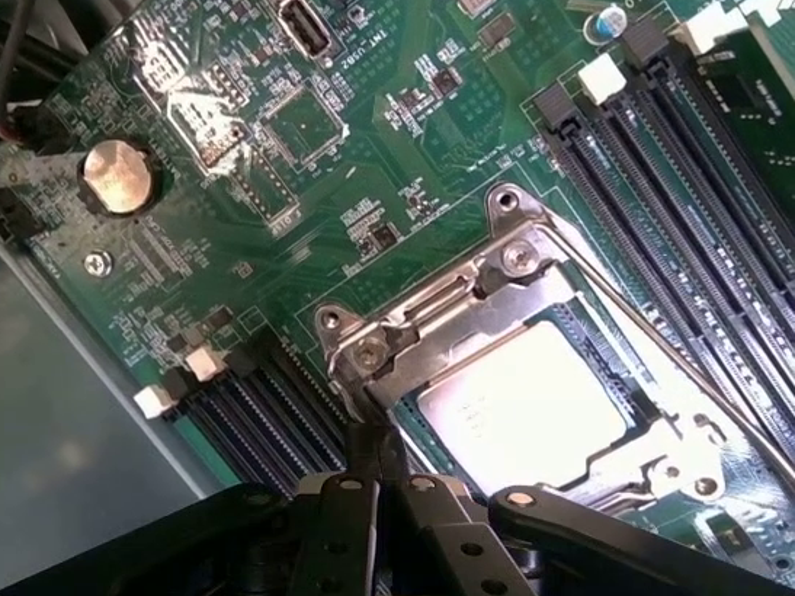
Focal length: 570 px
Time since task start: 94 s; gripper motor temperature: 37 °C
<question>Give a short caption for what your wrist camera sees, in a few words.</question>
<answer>Gripper above a computer motherboard</answer>
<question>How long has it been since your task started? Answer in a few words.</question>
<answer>94 s</answer>
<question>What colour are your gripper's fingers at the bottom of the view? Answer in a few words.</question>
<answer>Black</answer>
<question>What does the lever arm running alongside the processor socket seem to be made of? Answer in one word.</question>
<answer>Metal</answer>
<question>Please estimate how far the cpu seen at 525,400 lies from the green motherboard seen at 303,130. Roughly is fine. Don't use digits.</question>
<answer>ninety-one millimetres</answer>
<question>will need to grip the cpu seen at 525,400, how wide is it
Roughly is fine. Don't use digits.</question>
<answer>forty-two millimetres</answer>
